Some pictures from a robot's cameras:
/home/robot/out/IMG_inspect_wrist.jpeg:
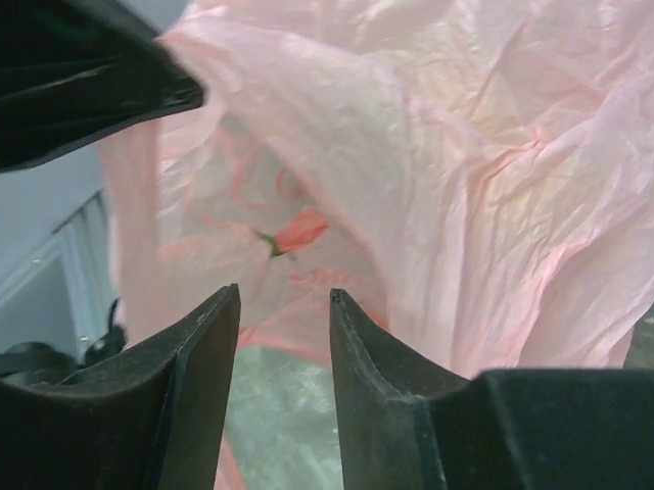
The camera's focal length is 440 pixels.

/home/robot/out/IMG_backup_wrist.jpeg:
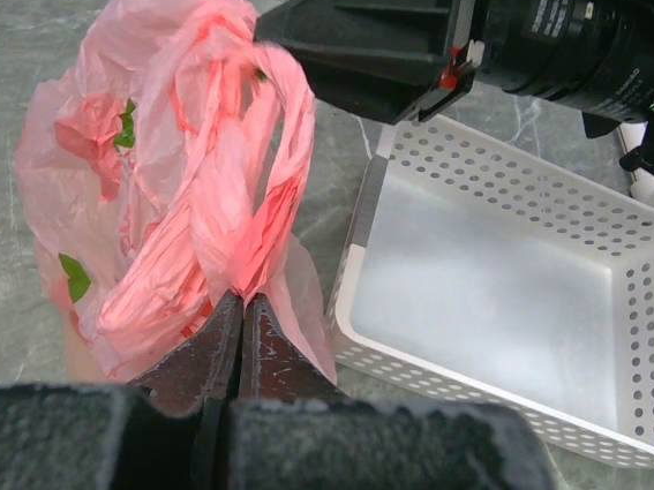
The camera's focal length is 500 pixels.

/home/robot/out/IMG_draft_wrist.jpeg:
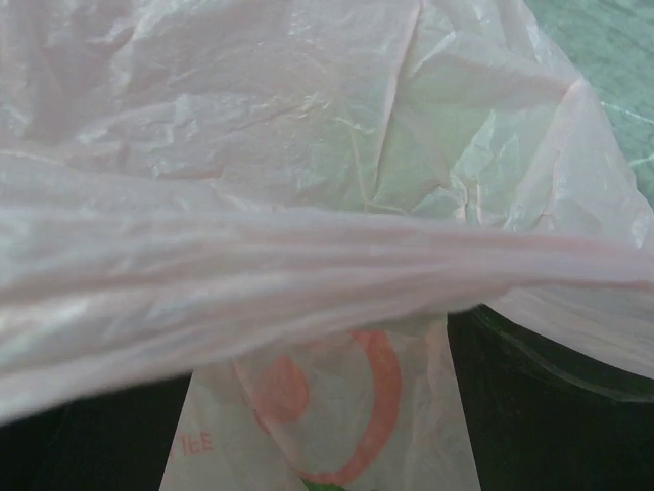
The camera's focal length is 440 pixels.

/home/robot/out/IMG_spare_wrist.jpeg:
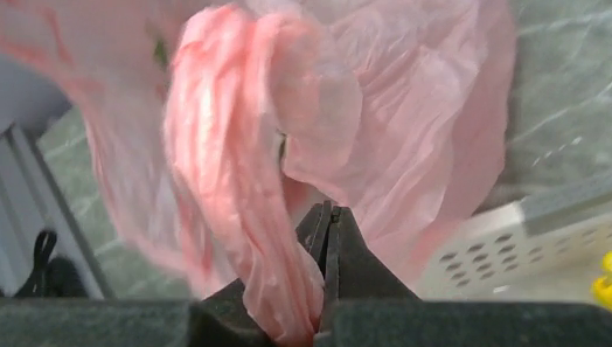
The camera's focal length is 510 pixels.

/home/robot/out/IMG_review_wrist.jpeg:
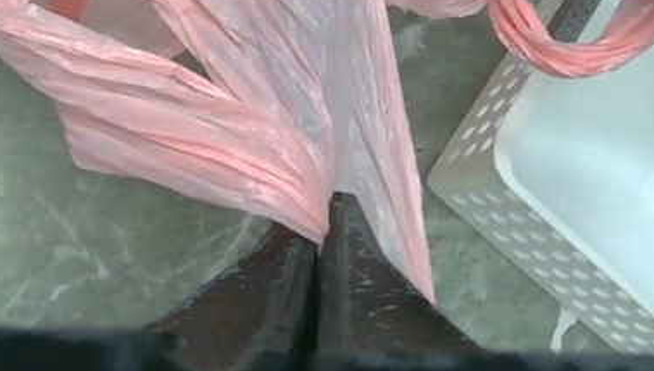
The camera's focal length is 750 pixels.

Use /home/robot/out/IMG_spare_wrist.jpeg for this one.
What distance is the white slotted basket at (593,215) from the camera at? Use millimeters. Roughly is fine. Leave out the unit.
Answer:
250
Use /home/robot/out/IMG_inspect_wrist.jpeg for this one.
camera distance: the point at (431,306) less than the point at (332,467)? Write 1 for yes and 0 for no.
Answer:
1
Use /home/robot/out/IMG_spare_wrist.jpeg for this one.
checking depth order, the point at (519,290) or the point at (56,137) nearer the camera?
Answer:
point at (519,290)
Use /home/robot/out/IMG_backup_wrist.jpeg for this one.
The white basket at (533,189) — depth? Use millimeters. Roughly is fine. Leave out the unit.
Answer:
458
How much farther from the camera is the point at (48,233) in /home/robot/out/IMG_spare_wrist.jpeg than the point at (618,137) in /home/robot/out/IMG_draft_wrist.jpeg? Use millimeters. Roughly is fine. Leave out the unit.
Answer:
275
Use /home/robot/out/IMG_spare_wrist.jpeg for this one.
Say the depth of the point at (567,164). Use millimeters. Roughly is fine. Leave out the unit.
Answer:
319
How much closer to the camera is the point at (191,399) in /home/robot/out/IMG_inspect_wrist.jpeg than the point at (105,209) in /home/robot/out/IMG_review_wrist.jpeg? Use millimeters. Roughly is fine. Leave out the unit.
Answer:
241
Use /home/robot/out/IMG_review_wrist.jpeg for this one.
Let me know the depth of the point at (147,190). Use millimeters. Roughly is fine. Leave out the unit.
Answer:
335
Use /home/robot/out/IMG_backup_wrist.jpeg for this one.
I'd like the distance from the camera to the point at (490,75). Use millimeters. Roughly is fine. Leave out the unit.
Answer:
248
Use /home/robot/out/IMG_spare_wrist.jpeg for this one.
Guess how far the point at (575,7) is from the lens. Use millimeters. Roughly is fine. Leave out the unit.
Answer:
362
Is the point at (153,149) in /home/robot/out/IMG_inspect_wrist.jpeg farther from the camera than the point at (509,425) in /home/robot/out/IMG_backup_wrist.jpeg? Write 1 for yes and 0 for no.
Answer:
1
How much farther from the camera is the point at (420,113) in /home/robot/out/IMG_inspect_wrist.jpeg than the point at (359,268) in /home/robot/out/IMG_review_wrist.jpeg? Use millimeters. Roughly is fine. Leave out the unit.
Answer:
45
